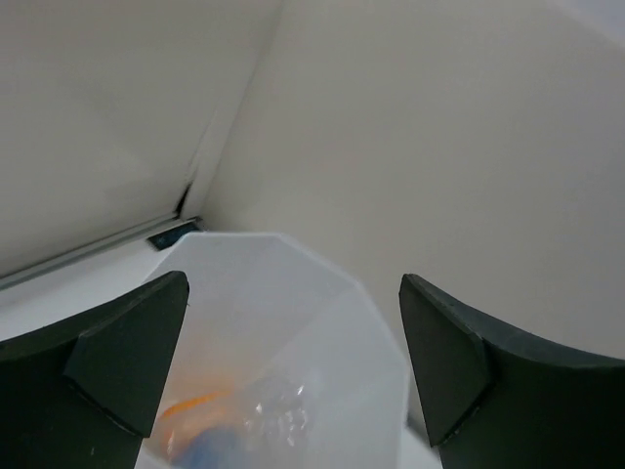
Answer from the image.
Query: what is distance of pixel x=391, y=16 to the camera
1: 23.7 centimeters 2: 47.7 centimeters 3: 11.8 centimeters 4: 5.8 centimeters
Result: 2: 47.7 centimeters
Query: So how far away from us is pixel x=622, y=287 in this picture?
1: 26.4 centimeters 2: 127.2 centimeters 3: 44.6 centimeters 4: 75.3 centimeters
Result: 3: 44.6 centimeters
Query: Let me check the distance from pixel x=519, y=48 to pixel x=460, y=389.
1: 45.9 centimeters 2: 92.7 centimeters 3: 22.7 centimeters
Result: 1: 45.9 centimeters
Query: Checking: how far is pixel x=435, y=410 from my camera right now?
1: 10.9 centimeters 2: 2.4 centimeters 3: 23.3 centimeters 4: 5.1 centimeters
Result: 1: 10.9 centimeters
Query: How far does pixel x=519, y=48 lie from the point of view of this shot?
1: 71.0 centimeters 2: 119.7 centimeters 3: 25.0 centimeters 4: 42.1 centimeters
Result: 4: 42.1 centimeters
